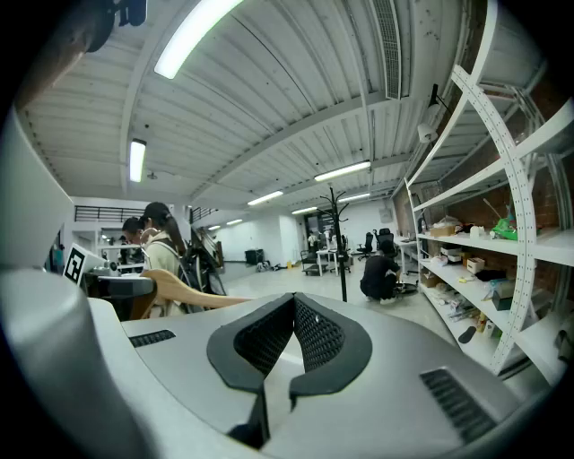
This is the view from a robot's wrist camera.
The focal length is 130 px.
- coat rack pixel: x=340, y=241
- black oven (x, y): No black oven visible.
